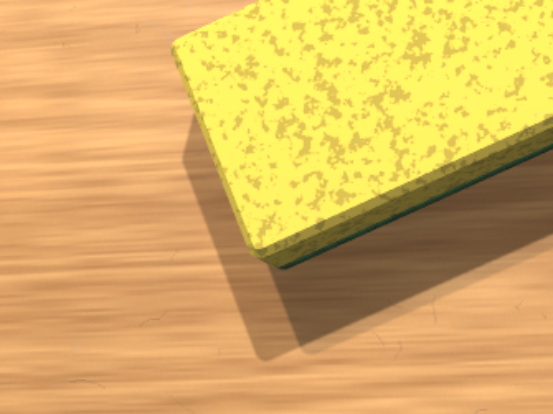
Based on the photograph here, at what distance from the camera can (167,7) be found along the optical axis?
0.268 metres

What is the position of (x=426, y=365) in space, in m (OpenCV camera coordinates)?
(0.041, 0.043, 0.227)

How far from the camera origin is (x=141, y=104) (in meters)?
0.264

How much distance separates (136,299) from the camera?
25.2cm

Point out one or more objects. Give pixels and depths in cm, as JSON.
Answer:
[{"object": "sponge", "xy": [393, 79], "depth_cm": 21.6}]

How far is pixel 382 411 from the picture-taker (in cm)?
22.8

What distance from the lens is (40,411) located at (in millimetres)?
253

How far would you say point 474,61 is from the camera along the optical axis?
0.694 feet

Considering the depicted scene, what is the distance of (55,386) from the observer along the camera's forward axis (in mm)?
253

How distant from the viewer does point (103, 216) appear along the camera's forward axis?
260 mm
